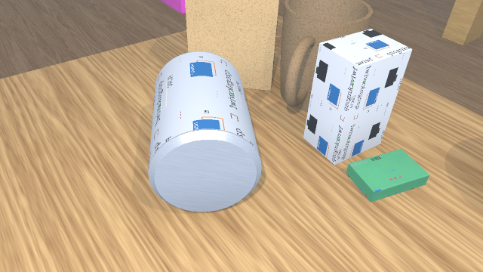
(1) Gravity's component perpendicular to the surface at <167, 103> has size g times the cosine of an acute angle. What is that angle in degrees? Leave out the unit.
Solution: 39
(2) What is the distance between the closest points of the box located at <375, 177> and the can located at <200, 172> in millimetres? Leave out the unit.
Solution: 79
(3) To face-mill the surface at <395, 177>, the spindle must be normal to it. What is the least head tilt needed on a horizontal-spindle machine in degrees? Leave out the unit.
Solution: 90
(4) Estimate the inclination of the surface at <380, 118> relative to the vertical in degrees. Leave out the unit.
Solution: 0
